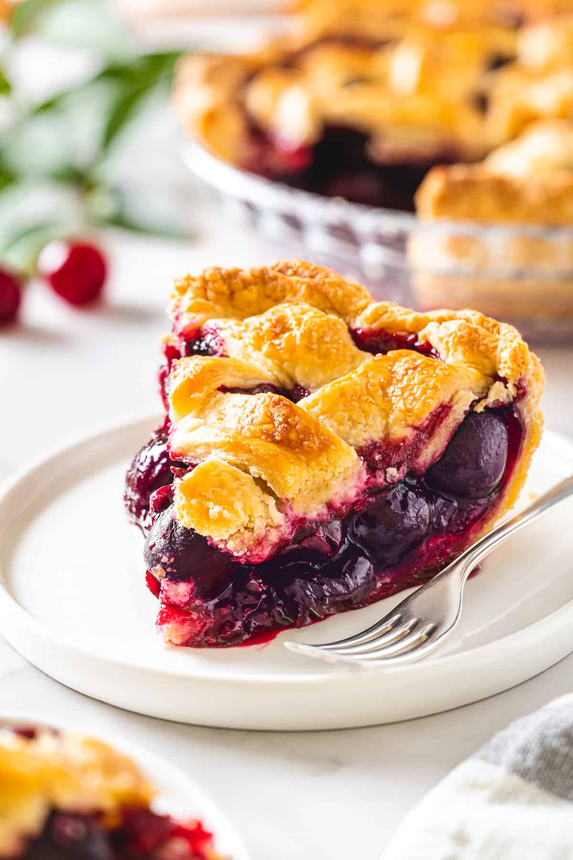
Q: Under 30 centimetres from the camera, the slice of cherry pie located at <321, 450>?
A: Nope.
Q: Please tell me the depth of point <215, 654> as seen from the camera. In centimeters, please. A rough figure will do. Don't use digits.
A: Forty-four centimetres.
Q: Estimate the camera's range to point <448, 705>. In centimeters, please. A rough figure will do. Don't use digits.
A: Forty-three centimetres.
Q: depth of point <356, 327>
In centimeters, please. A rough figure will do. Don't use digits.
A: Forty-nine centimetres.
